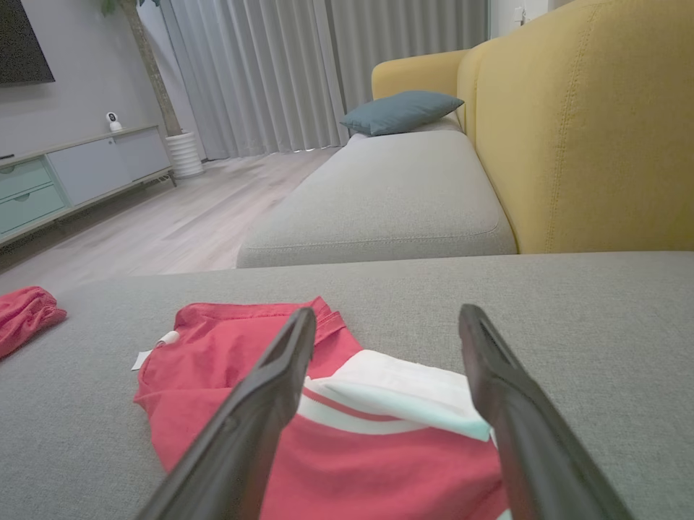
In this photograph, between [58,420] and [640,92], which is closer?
[58,420]

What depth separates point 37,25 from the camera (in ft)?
8.389

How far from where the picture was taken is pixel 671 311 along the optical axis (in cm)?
29.2

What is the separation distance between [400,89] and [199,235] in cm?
180.3

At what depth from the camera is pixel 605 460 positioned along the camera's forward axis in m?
0.191

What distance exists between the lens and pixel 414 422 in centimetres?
17.8

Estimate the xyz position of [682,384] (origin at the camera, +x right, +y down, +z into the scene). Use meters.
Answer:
(0.243, 0.090, 0.224)

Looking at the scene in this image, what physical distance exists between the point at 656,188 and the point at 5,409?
80.4 centimetres

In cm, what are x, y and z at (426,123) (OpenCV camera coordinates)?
(37.9, -64.6, 170.4)

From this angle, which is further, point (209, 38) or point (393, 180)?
point (209, 38)

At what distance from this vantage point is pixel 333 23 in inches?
135.22

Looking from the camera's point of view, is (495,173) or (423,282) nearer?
(423,282)

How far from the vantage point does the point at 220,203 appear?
2491 millimetres

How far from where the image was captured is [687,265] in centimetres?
37.0

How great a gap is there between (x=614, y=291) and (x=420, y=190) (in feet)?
1.668

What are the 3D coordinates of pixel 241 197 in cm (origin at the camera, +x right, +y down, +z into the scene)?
(-70.8, -41.6, 251.7)

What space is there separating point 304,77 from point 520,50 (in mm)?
3337

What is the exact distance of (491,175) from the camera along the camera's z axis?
945 mm

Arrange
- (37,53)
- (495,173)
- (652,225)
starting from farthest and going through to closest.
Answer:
(37,53) → (495,173) → (652,225)

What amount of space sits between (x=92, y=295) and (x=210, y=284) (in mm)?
203

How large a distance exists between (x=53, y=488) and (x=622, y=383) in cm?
42.6

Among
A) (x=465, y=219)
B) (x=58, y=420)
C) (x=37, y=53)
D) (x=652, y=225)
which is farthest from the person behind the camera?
(x=37, y=53)

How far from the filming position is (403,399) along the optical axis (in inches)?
7.05
